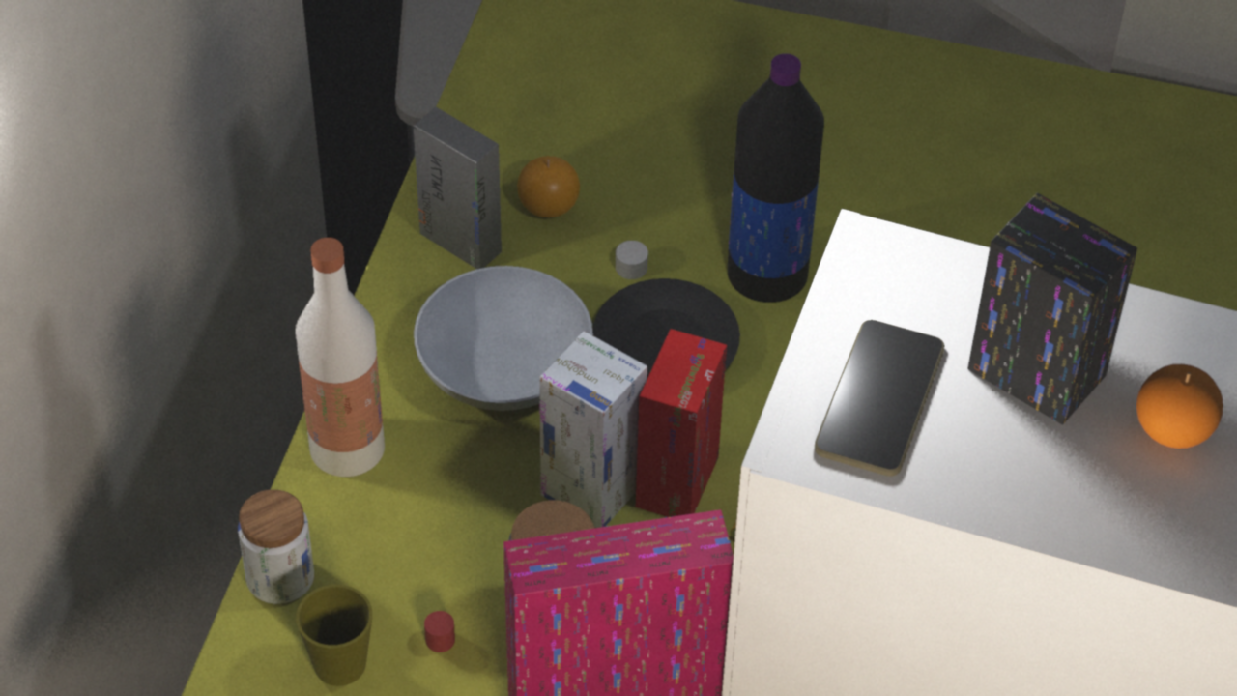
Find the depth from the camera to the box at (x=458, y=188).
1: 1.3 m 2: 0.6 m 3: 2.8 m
3: 2.8 m
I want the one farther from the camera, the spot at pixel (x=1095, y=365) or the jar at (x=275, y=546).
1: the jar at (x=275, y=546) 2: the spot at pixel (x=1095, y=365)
1: the jar at (x=275, y=546)
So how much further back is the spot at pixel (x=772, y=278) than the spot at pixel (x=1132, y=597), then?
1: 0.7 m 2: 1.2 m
1: 0.7 m
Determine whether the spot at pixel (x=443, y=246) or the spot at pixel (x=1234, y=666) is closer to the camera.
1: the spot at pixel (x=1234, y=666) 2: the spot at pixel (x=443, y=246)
1: the spot at pixel (x=1234, y=666)
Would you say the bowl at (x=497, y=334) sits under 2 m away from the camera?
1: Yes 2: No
2: No
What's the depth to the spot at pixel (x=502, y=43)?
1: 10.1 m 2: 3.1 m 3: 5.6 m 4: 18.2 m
2: 3.1 m
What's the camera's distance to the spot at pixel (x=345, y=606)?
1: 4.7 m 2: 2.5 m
2: 2.5 m
